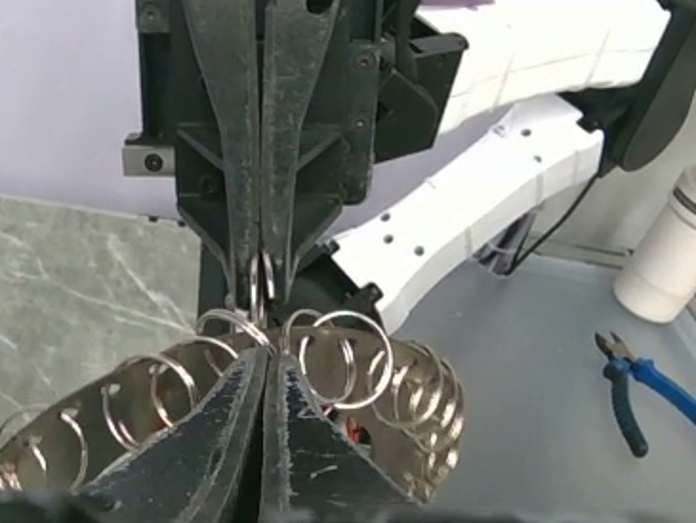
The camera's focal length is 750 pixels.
Is the spot at pixel (607, 18) or the spot at pixel (578, 113) the nearer one? Reply in plain English. -> The spot at pixel (607, 18) is in front.
Would you say the spot at pixel (405, 270) sits under 0.9 metres away from the camera? True or false? -> True.
Depth of the spot at pixel (628, 174) from the viewer? A rough figure will do. Reply in plain English. -> Somewhere near 0.94 metres.
distance from camera to the spot at pixel (502, 258)? A rough figure will do. Reply in plain English. -> It's roughly 0.83 metres from the lens.
the depth at the spot at pixel (685, 138)? A rough figure will do. Reply in plain English. -> 0.93 metres, roughly.
How far do you reckon the spot at pixel (405, 270) is from the spot at pixel (685, 138)? A rough figure will do. Reply in plain English. -> I get 0.60 metres.
If I'm looking through this camera, how far away is the spot at pixel (172, 466)? A rough figure will do. Reply in plain English. -> 0.09 metres, roughly.
